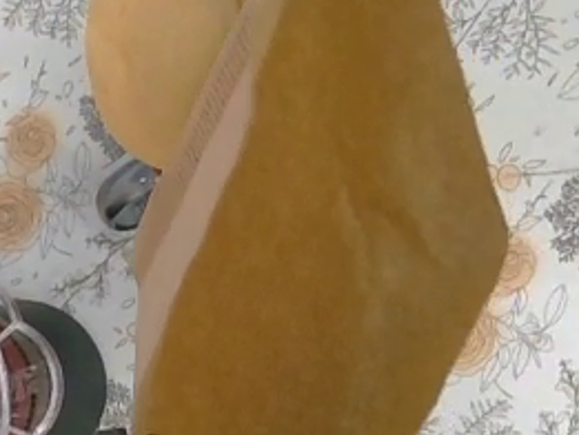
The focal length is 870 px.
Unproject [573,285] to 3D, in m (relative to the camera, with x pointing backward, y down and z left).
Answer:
(-0.446, 0.035, -0.135)

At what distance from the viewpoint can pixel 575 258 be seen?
1.471 ft

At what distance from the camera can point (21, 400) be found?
29.6 centimetres

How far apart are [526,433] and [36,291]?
256mm

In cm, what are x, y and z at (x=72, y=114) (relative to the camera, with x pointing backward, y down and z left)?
(-45.5, -5.4, 11.5)

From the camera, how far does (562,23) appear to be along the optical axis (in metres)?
0.47

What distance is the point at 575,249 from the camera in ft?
1.47

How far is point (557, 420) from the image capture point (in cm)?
43.6

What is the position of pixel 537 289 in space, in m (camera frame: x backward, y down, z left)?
(-0.445, 0.037, -0.119)

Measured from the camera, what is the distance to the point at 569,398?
1.436ft

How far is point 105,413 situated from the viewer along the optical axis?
430 millimetres

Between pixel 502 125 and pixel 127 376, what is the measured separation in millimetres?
224

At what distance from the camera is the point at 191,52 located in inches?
12.45

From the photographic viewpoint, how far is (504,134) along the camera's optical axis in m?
0.46
